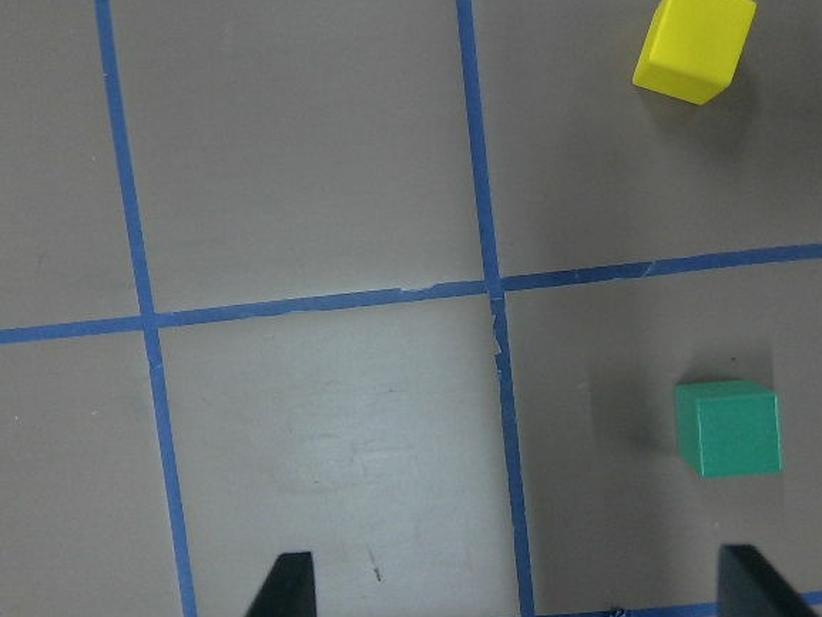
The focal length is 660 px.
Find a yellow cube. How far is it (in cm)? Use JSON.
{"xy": [701, 23], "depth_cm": 37.8}
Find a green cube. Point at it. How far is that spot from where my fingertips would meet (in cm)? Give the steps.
Where the fingertips would meet: pixel (510, 563), depth ≈ 16.0 cm
Green cube: pixel (730, 436), depth ≈ 39.9 cm
Ahead = object depth - fingertip depth = 39.9 - 16.0 = 23.9 cm
Right of the fingertips ≈ 15.1 cm
Down from the fingertips ≈ 0.9 cm
Straight-line distance = √(ahead² + right² + down²) = √(23.9² + 15.1² + 0.9²) = 28.3 cm
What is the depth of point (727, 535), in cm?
45.6
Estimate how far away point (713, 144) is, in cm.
43.3
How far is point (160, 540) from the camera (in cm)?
47.5
